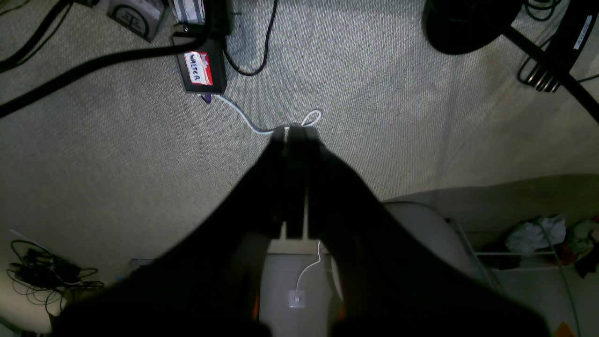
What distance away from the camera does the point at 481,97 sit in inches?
28.04

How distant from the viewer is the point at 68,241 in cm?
111.6

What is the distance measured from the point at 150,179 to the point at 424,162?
3.088 feet

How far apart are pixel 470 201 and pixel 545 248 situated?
0.570 metres

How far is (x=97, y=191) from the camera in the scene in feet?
2.979

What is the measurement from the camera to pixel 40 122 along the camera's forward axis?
709mm

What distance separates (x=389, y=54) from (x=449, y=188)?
24.44 inches

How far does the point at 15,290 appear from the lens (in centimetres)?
134.4

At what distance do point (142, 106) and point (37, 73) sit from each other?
23.0 centimetres

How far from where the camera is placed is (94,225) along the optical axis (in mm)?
1046

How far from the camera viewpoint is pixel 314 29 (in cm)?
57.0

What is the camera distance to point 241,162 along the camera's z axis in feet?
2.799

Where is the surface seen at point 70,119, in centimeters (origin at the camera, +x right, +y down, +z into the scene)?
(-63.7, -13.8, 70.6)

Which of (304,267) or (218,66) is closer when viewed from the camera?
(218,66)

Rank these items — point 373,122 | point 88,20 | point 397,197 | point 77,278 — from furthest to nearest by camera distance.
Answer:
1. point 77,278
2. point 397,197
3. point 373,122
4. point 88,20

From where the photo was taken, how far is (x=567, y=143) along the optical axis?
85.3cm

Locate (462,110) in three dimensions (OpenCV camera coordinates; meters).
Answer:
(0.470, -0.168, 0.739)

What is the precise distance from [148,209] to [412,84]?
1.014 m

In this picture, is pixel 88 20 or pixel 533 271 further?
pixel 533 271

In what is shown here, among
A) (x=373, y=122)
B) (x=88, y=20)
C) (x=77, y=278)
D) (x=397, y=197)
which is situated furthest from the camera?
(x=77, y=278)

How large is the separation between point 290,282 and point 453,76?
0.981 meters

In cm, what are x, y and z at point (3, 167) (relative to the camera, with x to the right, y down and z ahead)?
(-95.8, -0.3, 81.1)

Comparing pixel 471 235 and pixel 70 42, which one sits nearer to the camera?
pixel 70 42
